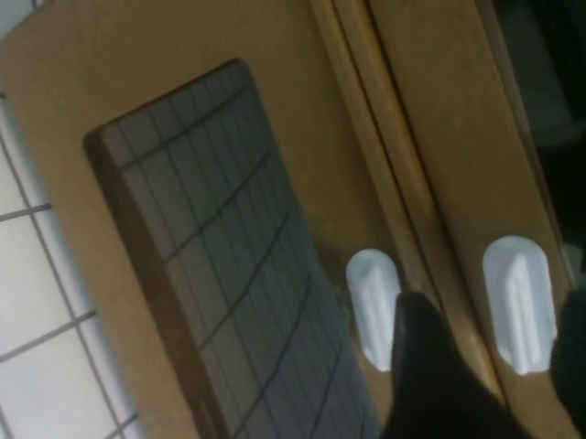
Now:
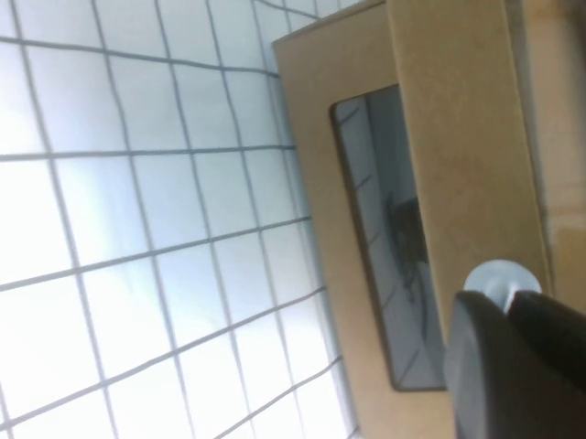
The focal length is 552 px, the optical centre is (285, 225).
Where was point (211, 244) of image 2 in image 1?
out of view
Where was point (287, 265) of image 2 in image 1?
[57, 405]
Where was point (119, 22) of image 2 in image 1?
out of view
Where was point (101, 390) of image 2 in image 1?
out of view
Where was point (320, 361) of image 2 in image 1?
out of view
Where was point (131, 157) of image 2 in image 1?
out of view
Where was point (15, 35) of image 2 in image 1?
out of view
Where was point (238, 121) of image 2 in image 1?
out of view
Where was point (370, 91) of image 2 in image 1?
[125, 115]
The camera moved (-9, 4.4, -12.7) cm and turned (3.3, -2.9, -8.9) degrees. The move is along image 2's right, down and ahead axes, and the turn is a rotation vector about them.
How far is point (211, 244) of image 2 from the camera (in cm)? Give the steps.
Match in image 1: out of view, so can't triangulate
Depth ≈ 29.9 cm
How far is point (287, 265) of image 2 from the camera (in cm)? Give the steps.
Match in image 1: (57, 405)
Lens distortion: small
With the camera's turn undone = (57, 405) rotated by (-3.3, 2.9, 8.9) degrees = (58, 401)
Shift in x = 58 − 287 = -229 px
Pixels from centre = 58 − 285 = -227 px
Depth = (focal length × move right − pixels from centre × move ahead) ÷ shift = (552 × (-9) − (-227) × (-12.7)) ÷ (-229) = (-4968 − 2882.9) ÷ (-229) = -7850.9 ÷ (-229) = 34.3 cm
